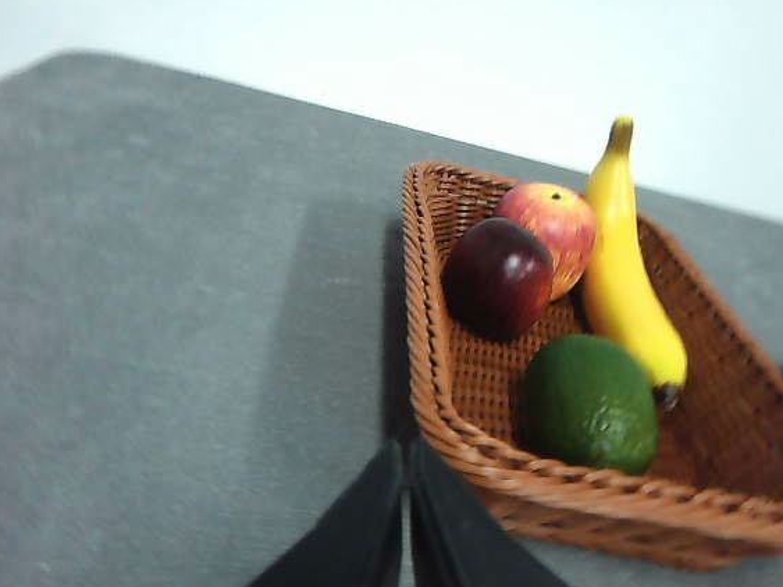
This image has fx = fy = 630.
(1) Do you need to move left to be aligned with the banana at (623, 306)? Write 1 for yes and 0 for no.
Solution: 0
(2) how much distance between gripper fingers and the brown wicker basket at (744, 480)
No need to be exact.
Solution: 0.24 meters.
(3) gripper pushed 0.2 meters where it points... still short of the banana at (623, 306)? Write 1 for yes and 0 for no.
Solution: 1
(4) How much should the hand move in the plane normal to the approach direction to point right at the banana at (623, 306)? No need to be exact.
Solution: 0.13 meters to the right, then 0.06 meters down.
